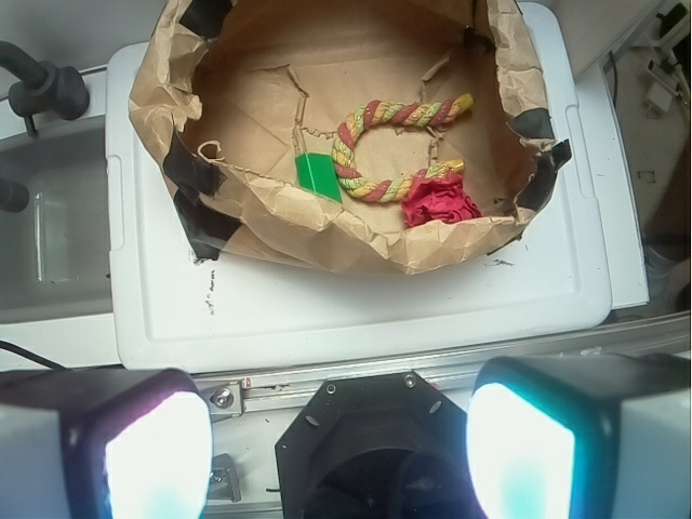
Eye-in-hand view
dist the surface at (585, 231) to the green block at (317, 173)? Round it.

Approx. 0.23 meters

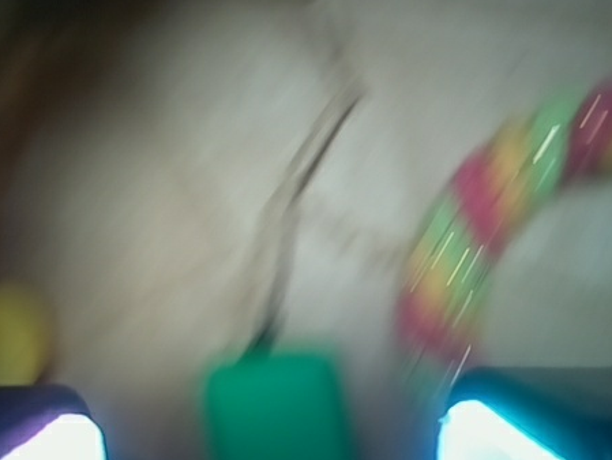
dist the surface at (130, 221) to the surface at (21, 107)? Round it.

Approx. 0.05 meters

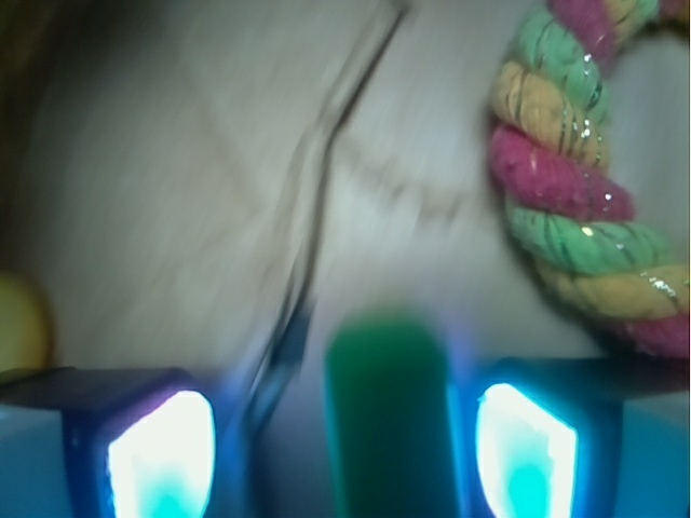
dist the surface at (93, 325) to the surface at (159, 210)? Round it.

Approx. 0.03 meters

